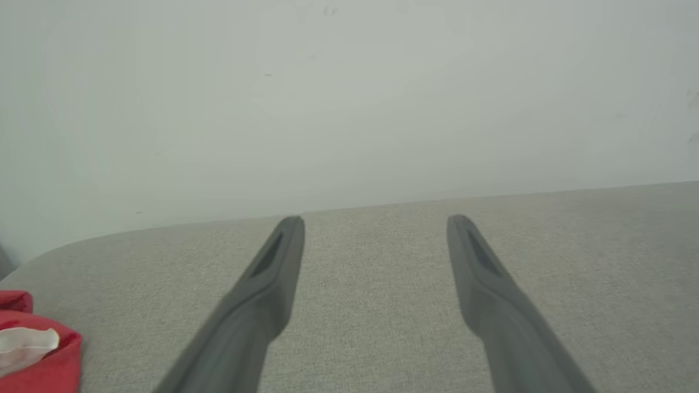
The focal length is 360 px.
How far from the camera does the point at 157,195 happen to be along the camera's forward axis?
67.8 cm

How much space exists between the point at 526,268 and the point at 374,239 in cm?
16.3

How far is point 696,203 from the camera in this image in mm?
432

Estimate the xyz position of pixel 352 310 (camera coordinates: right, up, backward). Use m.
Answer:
(0.002, -0.095, -0.303)

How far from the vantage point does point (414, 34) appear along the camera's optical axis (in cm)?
58.1

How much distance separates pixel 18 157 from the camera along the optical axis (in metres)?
0.640

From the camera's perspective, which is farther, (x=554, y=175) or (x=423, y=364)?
(x=554, y=175)

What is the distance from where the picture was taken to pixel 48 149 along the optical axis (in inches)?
25.06

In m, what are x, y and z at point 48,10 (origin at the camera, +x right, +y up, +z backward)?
(-0.437, 0.270, -0.550)

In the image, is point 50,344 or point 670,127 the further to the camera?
point 670,127

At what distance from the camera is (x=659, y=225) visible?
15.16 inches

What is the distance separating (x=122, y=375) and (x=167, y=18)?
1.651 feet

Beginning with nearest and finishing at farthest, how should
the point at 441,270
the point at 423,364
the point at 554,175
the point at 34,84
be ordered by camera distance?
the point at 423,364 → the point at 441,270 → the point at 34,84 → the point at 554,175

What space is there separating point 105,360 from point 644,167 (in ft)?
3.015

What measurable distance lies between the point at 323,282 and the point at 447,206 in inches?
8.48

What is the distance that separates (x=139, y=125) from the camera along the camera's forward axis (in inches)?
24.64

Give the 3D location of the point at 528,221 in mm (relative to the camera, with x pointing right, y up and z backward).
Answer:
(215, -30, -417)

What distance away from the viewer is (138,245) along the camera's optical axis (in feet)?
1.483

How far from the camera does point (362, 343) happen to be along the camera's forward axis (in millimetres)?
271

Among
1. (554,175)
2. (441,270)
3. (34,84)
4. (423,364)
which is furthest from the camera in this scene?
(554,175)

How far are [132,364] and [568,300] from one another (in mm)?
349

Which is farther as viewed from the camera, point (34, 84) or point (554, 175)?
point (554, 175)

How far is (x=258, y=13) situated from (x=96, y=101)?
295 mm
